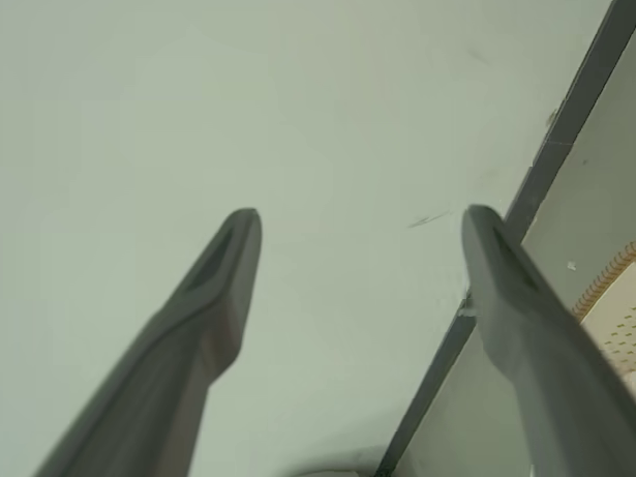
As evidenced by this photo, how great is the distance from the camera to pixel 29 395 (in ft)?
2.17

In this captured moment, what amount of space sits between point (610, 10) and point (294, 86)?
36.4 cm

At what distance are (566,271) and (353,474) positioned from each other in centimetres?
50.5

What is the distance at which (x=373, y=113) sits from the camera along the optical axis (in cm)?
57.1

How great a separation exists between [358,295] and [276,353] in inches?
5.57

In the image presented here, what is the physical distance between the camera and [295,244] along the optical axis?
24.88 inches

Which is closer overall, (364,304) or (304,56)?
(304,56)

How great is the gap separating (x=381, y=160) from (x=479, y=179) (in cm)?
13.4

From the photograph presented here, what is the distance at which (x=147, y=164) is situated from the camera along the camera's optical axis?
55.0 centimetres

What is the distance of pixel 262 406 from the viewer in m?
0.76

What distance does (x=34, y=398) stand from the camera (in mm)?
664

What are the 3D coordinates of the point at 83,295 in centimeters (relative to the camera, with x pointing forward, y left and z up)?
(60.9, 27.8, -6.7)

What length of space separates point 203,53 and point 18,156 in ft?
0.70

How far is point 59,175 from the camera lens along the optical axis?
0.54m

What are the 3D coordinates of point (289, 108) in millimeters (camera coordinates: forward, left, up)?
(551, 31, 140)

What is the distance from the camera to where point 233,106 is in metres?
0.54

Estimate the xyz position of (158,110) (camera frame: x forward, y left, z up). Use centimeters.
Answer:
(52.7, 16.3, 13.1)

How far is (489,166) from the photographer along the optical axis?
62.8 cm

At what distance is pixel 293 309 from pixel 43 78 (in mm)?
385

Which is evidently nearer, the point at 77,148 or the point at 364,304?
the point at 77,148
